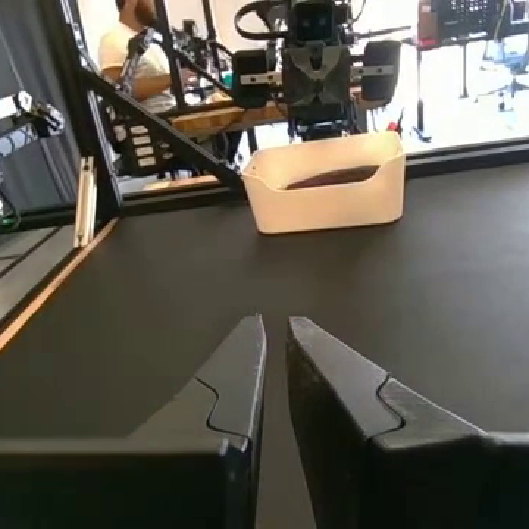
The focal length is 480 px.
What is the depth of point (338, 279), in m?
0.49
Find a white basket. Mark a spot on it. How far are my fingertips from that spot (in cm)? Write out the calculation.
Where the fingertips would meet: at (287, 348), depth ≈ 10.9 cm
White basket: at (363, 203), depth ≈ 58.0 cm
Forward = object depth − fingertip depth = 58.0 − 10.9 = 47.1 cm
Right of the fingertips ≈ 13.8 cm
Down from the fingertips ≈ -9.5 cm
Distance = √(forward² + right² + down²) = √(47.1² + 13.8² + (-9.5)²) = 50.0 cm
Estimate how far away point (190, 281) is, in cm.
54.8
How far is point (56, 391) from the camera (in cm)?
40.5
